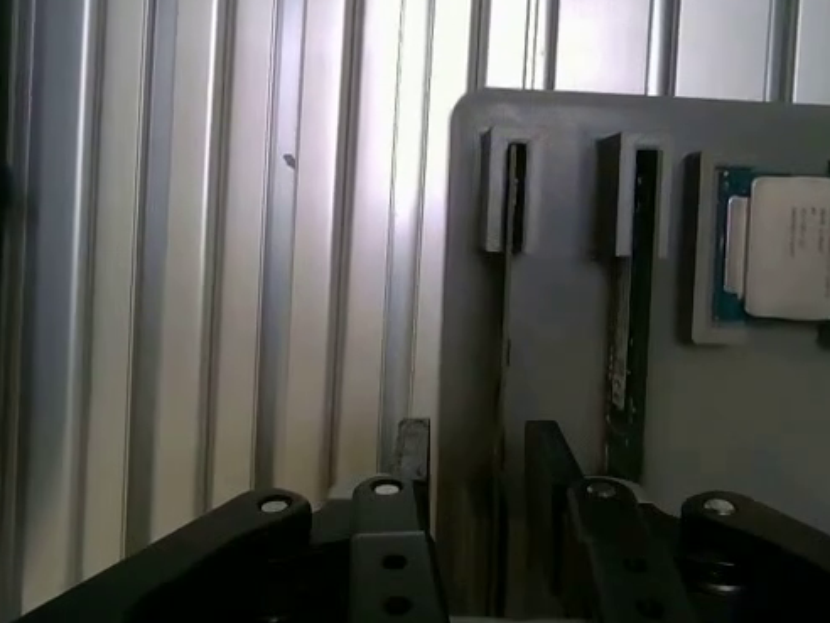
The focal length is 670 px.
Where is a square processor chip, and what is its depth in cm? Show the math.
Pixel: (803, 238)
Opposite edges: (797, 319), (804, 176)
Size in pixels = sqrt((804 - 797)^2 + (319 - 176)^2) = 143 px
Physical size: about 4.3 cm
Depth = focal length * physical size / size in pixels = 670 * 4.3 / 143 = 20.1 cm
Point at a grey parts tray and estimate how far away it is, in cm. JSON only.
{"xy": [829, 433], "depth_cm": 21.1}
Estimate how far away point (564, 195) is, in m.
0.206
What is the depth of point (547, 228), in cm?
20.6
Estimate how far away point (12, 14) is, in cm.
20.8
